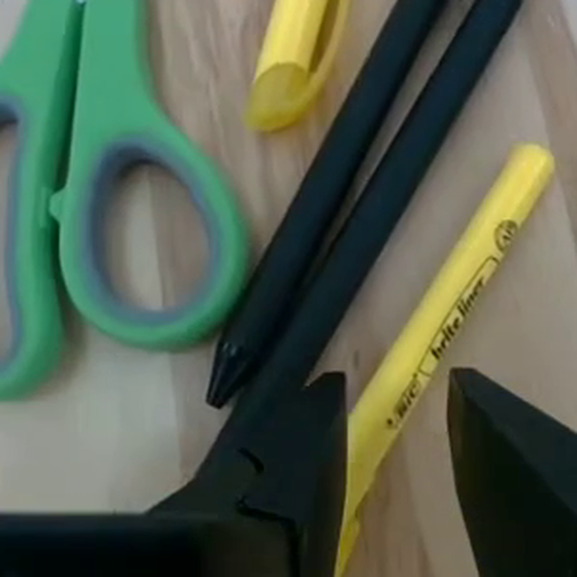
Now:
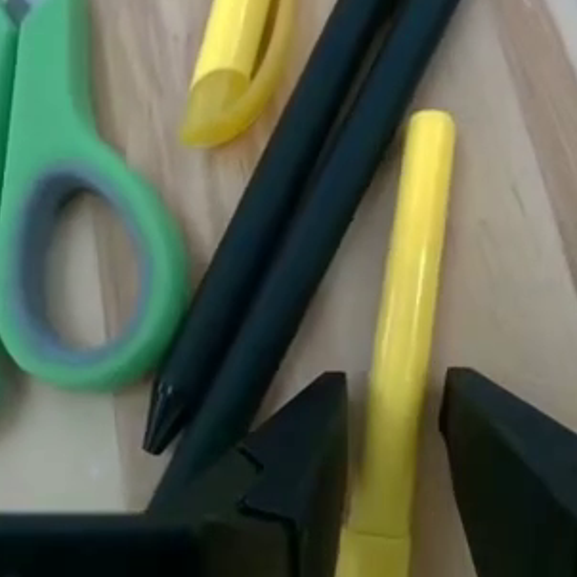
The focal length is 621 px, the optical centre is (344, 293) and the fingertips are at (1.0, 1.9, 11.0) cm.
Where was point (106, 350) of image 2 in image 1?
[169, 314]
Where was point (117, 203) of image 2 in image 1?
[185, 179]
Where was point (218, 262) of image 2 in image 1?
[278, 242]
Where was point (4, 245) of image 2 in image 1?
[74, 212]
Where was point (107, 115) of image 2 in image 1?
[166, 91]
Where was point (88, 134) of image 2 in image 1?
[155, 111]
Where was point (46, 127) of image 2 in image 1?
[113, 100]
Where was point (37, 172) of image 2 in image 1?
[105, 144]
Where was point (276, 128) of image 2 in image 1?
[333, 122]
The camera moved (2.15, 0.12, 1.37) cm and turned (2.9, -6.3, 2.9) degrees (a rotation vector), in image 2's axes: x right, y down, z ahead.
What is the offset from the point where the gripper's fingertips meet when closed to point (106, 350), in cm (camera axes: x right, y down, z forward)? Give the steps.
In image 1: (169, 314)
Lens distortion: small
With the camera's turn undone = (169, 314) rotated by (-2.9, 6.3, -2.9) degrees = (242, 352)
Shift in x = 242 - 106 = 136 px
Pixels from centre = 242 - 344 = -102 px
Depth = (focal length · move right - pixels from centre · move ahead) / shift = (621 · 2.15 - (-102) · 1.37) / 136 = (1335.15 - (-139.74)) / 136 = 1474.89 / 136 = 10.8 cm
Right of the camera = (x - centre x) · depth / focal length = (106 - 344) · 10.8 / 621 = -4.1 cm
Down from the camera = (y - centre y) · depth / focal length = (350 - 293) · 10.8 / 621 = 1.0 cm
From the fingertips = (right, down, depth) - fingertips = (-4.1, 1.0, 10.8) - (1.0, 1.9, 11.0) = (-5.1, -0.9, -0.2) cm
Would the fingertips close on that exact spot? no
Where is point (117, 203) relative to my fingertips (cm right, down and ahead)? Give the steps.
In image 1: (185, 179)
Lens distortion: small
With the camera's turn undone = (185, 179) rotated by (-2.9, 6.3, -2.9) degrees = (252, 220)
Shift in x = 252 - 117 = 135 px
Pixels from centre = 252 - 344 = -92 px
Depth = (focal length · move right - pixels from centre · move ahead) / shift = (621 · 2.15 - (-92) · 1.37) / 135 = (1335.15 - (-126.04)) / 135 = 1461.19 / 135 = 10.8 cm
Right of the camera = (x - centre x) · depth / focal length = (117 - 344) · 10.8 / 621 = -3.9 cm
Down from the camera = (y - centre y) · depth / focal length = (203 - 293) · 10.8 / 621 = -1.6 cm
From the fingertips = (right, down, depth) - fingertips = (-3.9, -1.6, 10.8) - (1.0, 1.9, 11.0) = (-4.9, -3.5, -0.2) cm
Would the fingertips close on that exact spot? no
